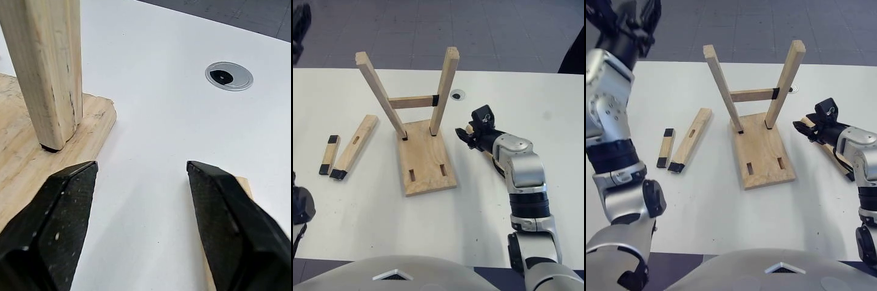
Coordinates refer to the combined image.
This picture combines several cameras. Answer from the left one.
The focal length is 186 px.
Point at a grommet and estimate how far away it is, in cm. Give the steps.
Position in the image: (229, 77)
Edges: (206, 74), (253, 78)
Span in pixels = sqrt((253 - 206)^2 + (78 - 74)^2) = 47 px
Real span: about 6.0 cm
Depth = focal length * real span / span in pixels = 186 * 6.0 / 47 = 23.7 cm
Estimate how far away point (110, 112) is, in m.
0.174
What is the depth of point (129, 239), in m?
0.136
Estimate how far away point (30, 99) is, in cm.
11.2
